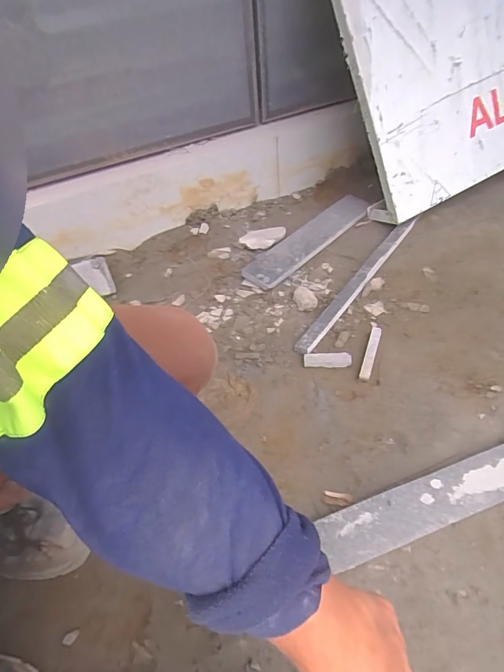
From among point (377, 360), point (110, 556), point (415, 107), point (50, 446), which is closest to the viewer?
point (50, 446)

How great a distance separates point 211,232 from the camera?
1123mm

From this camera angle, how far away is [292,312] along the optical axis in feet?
2.939

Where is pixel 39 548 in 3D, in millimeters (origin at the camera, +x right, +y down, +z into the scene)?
(-292, 292, 551)

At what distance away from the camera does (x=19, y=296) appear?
163mm

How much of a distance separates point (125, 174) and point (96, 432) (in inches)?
38.41

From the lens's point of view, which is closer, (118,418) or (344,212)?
(118,418)

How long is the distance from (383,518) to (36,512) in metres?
0.505

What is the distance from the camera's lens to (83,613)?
0.554m

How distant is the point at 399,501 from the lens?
60.6cm

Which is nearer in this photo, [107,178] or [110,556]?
[110,556]

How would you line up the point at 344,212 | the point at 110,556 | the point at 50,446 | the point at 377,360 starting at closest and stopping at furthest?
the point at 50,446 < the point at 110,556 < the point at 377,360 < the point at 344,212

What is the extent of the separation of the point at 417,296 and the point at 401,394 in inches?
11.00

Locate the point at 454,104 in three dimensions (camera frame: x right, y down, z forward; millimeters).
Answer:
(516, -589, 1021)

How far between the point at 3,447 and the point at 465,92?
128.5 centimetres

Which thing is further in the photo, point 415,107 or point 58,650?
point 415,107

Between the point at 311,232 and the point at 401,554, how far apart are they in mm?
784

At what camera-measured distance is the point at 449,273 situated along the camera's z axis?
0.958 metres

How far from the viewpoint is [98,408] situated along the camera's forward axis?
180 millimetres

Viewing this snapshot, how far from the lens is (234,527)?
0.675 feet

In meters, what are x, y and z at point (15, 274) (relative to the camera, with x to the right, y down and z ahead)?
(-0.096, -0.025, 0.161)

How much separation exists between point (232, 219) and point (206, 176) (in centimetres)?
15.1

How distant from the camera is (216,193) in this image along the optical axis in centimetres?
114.6
